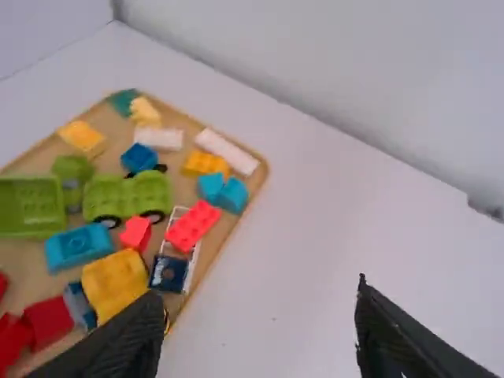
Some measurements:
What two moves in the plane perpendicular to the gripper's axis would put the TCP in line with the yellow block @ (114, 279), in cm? Move 14 cm left and 14 cm down.
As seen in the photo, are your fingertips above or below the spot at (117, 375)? In the photo, the fingertips are above the spot at (117, 375).
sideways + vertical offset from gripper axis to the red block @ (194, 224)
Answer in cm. Go 7 cm left and 11 cm down.
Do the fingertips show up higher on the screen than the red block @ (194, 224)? No.
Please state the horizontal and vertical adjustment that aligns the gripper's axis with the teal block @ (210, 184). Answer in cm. Go 6 cm left and 9 cm down.
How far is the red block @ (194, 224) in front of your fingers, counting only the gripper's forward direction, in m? 0.23 m from the fingertips.
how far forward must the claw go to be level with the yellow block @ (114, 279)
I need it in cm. Roughly 16 cm ahead of the tips.
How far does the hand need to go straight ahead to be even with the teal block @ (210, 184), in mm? 272 mm more.
